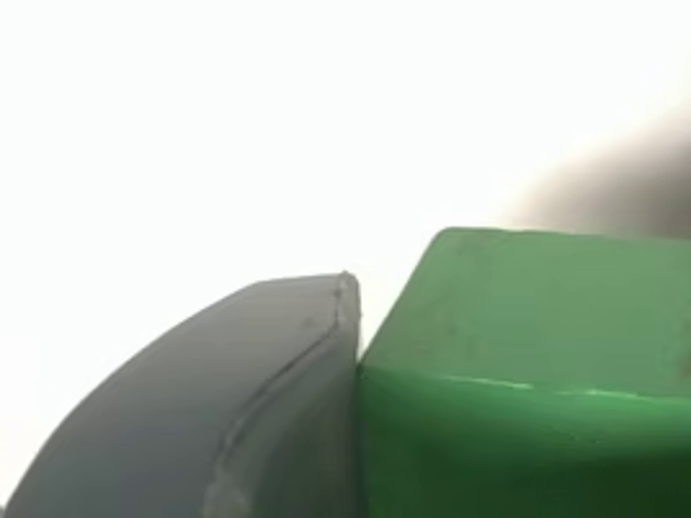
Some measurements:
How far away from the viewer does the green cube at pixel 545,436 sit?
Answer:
About 105mm
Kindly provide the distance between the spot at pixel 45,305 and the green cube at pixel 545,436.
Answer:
About 231mm
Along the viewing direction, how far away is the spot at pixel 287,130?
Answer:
About 264mm
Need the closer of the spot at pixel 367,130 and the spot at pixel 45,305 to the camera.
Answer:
The spot at pixel 367,130
